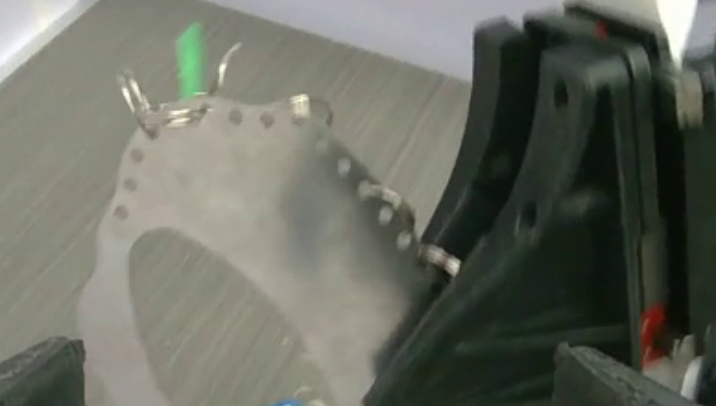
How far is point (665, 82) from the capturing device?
0.631 ft

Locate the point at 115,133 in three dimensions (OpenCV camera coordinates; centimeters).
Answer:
(-23.8, -6.7, 77.8)

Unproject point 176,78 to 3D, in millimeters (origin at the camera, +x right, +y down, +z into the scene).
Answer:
(-191, -129, 839)

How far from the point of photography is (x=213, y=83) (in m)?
0.83

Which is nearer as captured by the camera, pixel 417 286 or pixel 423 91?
pixel 417 286

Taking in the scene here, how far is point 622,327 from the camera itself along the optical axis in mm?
221

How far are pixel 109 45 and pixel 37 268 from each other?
313 millimetres

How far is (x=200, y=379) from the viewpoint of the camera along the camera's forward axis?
0.59 metres

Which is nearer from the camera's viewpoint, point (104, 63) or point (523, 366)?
point (523, 366)

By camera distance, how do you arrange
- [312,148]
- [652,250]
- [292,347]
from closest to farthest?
[652,250] → [312,148] → [292,347]

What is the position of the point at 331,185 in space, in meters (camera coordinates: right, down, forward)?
(-0.008, -0.005, 0.235)

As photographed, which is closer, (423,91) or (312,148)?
(312,148)

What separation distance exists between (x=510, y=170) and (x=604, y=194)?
40 mm

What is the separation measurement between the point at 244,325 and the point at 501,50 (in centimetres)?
44.4

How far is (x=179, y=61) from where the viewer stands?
2.819 ft

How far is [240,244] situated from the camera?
241mm

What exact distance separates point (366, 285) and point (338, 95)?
1.991ft

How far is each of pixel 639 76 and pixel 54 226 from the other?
1.979 ft

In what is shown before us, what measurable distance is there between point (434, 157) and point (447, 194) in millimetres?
525

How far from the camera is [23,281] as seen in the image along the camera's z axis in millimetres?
649

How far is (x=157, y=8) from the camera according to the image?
92.6cm

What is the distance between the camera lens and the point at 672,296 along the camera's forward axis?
22.0 cm

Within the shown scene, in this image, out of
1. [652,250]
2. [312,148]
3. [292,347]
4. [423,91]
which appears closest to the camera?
[652,250]
